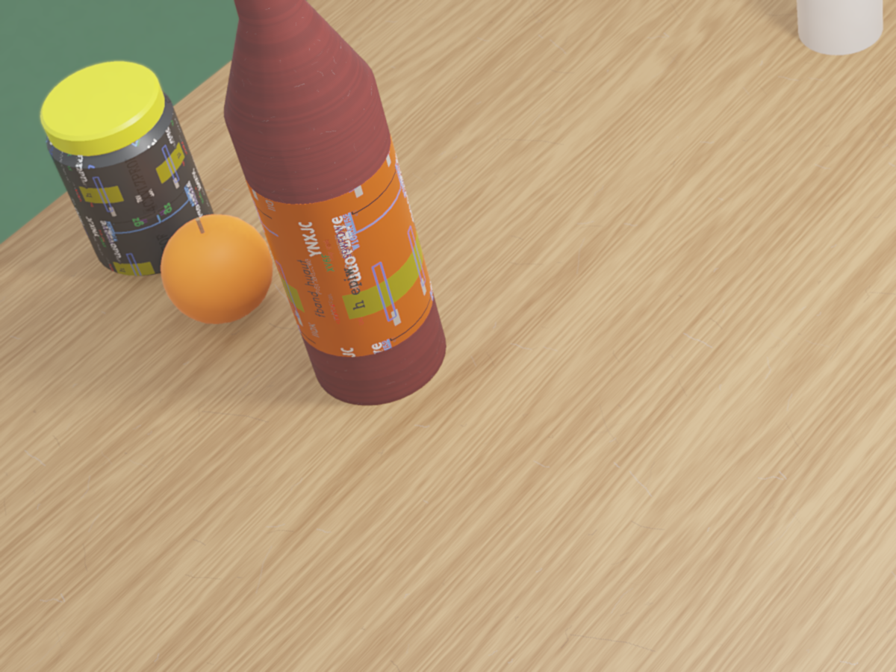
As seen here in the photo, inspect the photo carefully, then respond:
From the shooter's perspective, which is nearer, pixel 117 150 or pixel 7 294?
pixel 117 150

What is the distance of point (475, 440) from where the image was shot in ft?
3.006

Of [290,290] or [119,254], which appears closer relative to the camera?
[290,290]

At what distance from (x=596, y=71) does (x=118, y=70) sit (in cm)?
30.5

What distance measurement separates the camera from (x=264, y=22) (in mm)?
790

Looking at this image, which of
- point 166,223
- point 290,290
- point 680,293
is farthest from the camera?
point 166,223

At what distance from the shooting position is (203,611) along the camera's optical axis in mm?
871

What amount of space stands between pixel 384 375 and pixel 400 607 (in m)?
0.138

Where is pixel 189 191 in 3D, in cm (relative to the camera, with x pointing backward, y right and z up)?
(-103.1, -15.4, 8.6)

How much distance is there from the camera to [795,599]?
0.812m

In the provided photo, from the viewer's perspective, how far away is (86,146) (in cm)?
97.9

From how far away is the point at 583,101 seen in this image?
3.588 ft

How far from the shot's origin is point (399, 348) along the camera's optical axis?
36.27 inches

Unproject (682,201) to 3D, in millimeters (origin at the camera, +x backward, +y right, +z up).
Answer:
(-1013, 137, 78)

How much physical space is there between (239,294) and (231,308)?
1.0 centimetres

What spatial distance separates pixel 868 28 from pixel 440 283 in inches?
12.42

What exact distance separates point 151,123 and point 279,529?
253 millimetres

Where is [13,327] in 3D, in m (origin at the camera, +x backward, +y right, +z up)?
(-1.046, -0.263, 0.005)

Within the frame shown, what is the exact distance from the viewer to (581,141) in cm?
106.7

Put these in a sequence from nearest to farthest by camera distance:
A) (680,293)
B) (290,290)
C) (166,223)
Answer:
1. (290,290)
2. (680,293)
3. (166,223)

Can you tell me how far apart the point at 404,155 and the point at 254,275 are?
157 millimetres

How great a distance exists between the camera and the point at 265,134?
816mm
